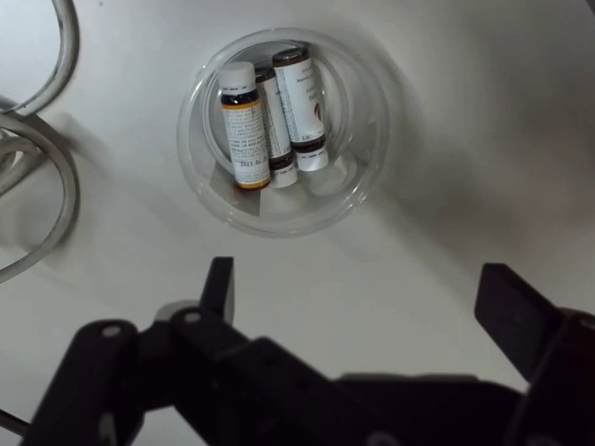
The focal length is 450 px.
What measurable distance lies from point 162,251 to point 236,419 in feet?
0.891

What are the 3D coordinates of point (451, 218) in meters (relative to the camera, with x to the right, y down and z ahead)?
(0.124, -0.003, 0.375)

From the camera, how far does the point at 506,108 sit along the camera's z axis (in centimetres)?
33.8

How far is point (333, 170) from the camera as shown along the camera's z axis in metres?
0.334

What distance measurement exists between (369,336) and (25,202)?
1.006ft

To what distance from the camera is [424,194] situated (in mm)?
362

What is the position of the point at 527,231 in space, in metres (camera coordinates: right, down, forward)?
(0.192, 0.007, 0.391)

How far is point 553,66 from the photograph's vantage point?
0.329m

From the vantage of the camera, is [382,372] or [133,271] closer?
[133,271]

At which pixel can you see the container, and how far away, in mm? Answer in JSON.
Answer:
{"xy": [364, 127], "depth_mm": 329}

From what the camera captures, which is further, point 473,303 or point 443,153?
point 473,303

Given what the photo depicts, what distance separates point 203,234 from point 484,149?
223mm

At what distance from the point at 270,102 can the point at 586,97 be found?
0.234 metres

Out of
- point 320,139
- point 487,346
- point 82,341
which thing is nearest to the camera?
point 82,341

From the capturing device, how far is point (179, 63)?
293 millimetres

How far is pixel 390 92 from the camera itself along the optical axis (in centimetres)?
32.1

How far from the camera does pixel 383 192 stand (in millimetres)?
356

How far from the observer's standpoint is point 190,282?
0.369m
